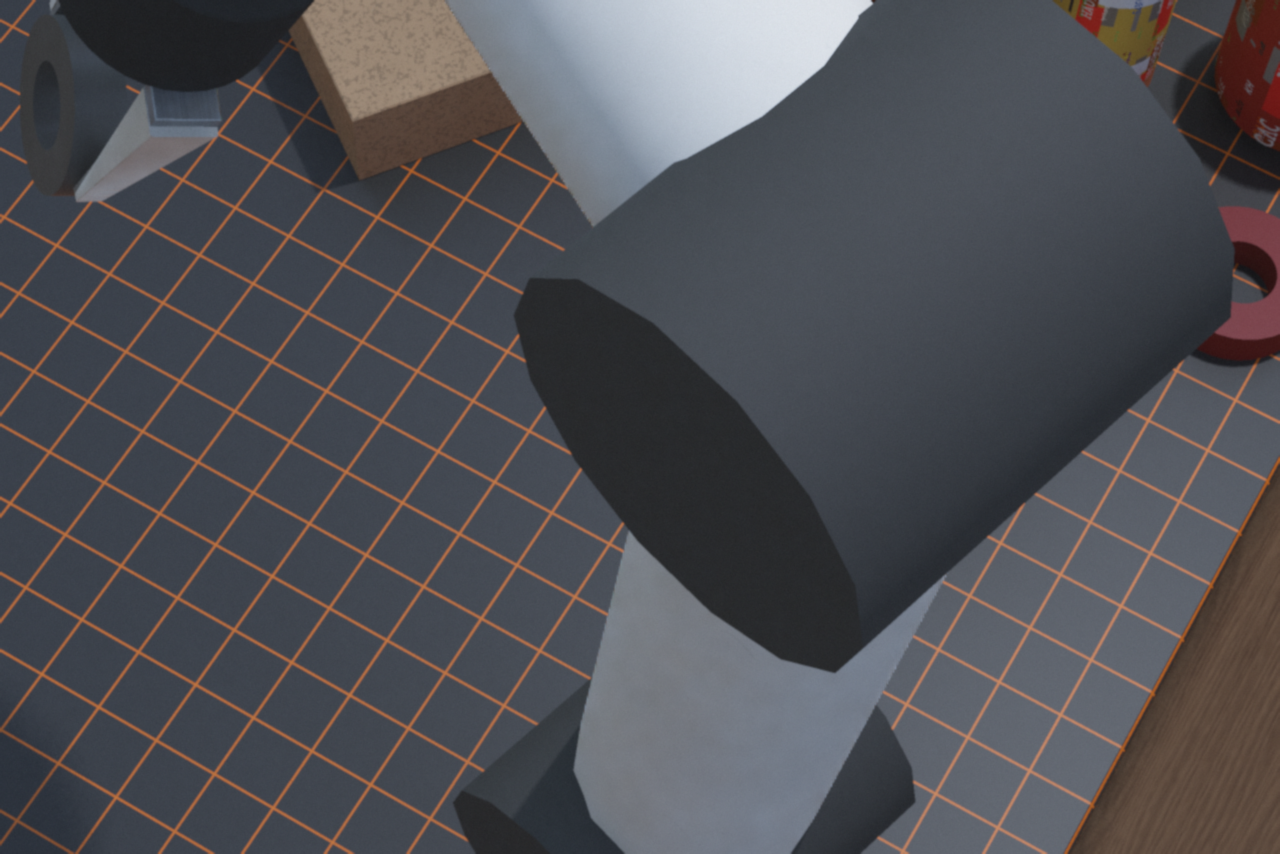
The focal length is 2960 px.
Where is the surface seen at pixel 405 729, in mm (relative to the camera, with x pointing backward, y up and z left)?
(-1225, -125, 97)

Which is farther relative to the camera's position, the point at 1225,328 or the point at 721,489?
the point at 1225,328

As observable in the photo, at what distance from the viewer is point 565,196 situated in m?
1.345

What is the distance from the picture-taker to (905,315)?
0.611 meters

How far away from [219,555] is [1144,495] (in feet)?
1.307

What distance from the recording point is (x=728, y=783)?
86.5cm

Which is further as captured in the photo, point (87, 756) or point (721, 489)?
point (87, 756)

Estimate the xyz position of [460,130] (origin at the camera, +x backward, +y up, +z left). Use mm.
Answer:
(-1346, 135, 82)

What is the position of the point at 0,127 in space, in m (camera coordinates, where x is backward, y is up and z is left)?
(-1.355, 0.137, 0.292)

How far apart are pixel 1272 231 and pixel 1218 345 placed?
6.1 cm

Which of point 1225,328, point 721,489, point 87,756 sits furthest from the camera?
point 1225,328

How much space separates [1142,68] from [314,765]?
1.607 feet

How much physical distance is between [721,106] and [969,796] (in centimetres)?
61.7

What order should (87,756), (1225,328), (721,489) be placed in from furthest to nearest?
1. (1225,328)
2. (87,756)
3. (721,489)

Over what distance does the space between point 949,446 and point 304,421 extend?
705 millimetres

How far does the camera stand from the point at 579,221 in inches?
52.71

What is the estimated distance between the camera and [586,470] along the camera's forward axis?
69.5 centimetres

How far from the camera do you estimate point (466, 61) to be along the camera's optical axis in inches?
51.85

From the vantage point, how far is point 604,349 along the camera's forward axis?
635mm

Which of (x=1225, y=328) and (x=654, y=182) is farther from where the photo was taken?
(x=1225, y=328)

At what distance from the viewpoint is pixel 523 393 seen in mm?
1298

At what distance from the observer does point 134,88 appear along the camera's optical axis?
4.483 feet

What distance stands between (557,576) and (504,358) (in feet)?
0.354
